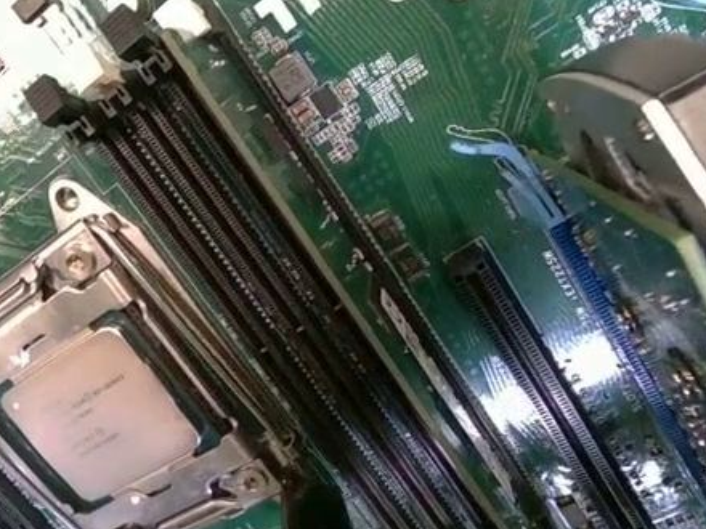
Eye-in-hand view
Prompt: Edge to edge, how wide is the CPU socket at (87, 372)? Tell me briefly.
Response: roughly 3.2 in

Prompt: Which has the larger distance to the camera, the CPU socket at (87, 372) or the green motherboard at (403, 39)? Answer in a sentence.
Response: The CPU socket lies farther out.

